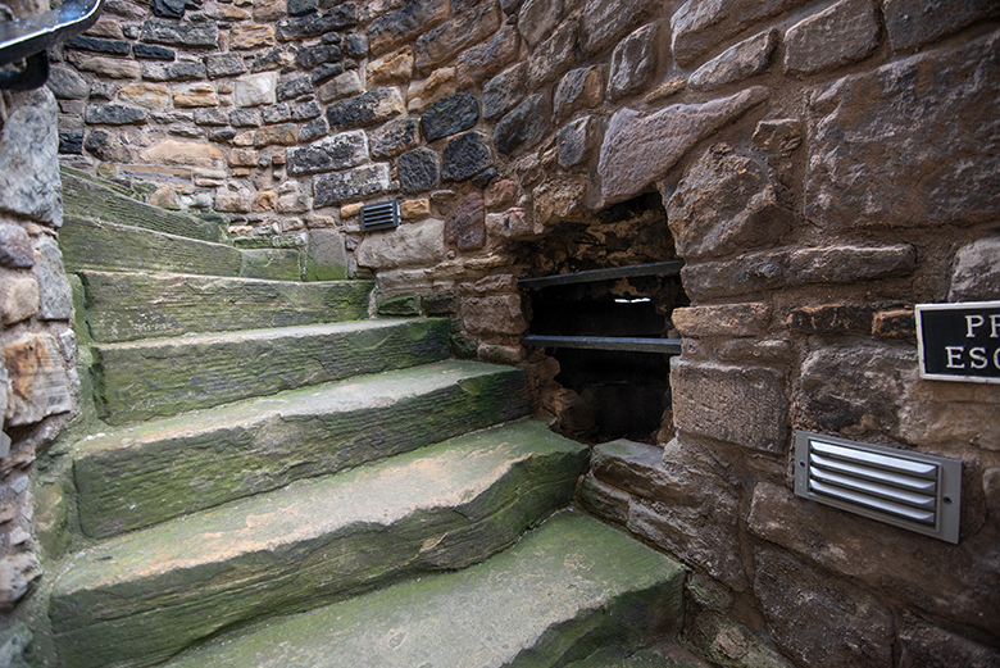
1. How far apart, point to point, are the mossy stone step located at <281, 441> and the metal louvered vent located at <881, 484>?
A string stretched from the mossy stone step located at <281, 441> to the metal louvered vent located at <881, 484> would measure 1071 millimetres.
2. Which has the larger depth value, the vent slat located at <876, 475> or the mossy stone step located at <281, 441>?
Between the vent slat located at <876, 475> and the mossy stone step located at <281, 441>, the one lying at greater depth is the mossy stone step.
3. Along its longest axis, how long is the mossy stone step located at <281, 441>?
Along its longest axis, the mossy stone step located at <281, 441> measures 969 millimetres.
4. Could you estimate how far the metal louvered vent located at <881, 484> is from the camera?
The metal louvered vent located at <881, 484> is at a depth of 766 millimetres.
